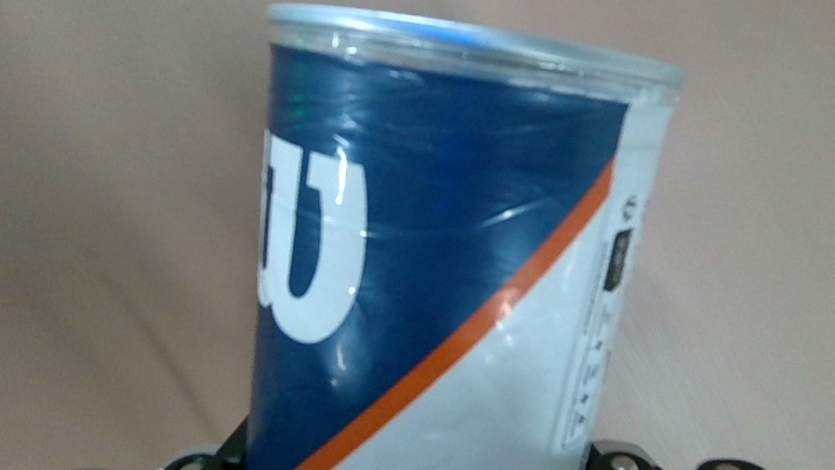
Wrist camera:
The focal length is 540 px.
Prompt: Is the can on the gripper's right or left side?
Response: Right.

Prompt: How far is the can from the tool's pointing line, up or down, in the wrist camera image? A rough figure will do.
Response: 3 inches up.

